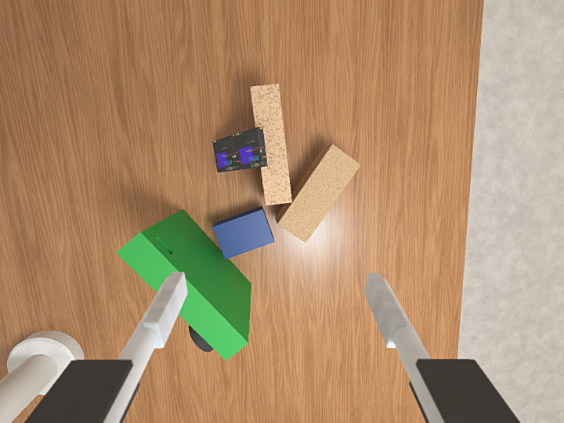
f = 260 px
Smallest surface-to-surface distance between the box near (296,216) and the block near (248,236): 1.1cm
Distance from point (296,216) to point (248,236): 7.0cm
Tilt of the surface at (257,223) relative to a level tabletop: 0°
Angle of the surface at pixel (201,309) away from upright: 90°
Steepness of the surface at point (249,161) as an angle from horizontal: 52°
